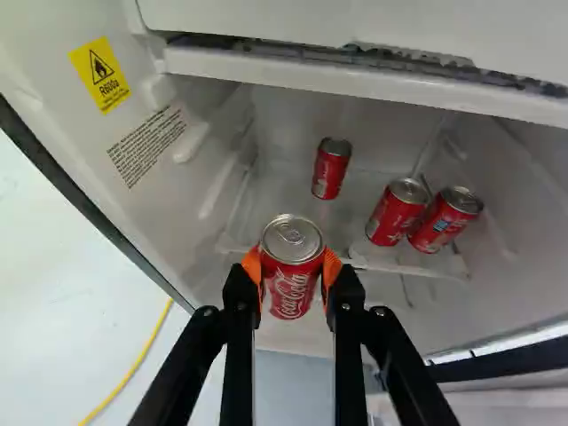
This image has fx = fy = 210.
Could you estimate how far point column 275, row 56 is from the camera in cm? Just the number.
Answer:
14.7
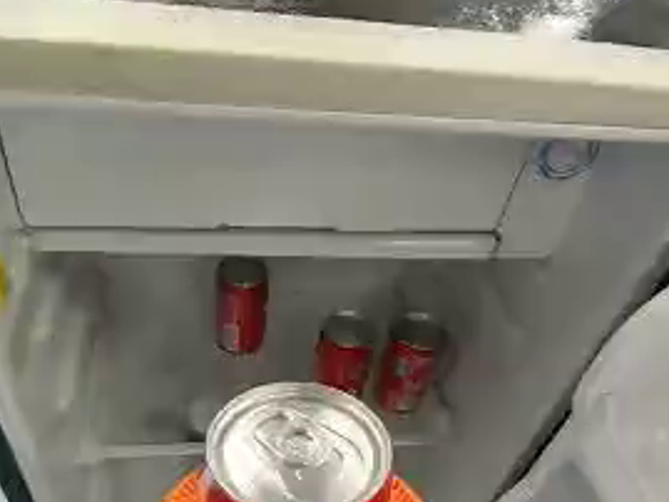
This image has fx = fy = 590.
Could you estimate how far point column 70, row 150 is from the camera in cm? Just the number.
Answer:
36.4
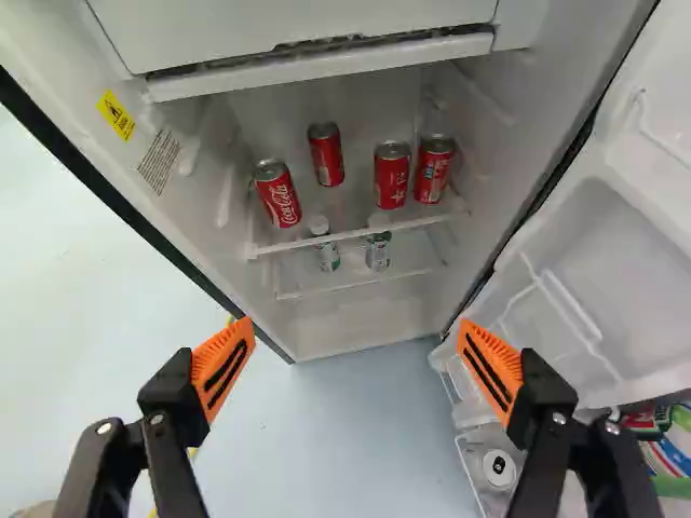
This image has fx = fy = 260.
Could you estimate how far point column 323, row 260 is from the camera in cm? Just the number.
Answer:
56.5
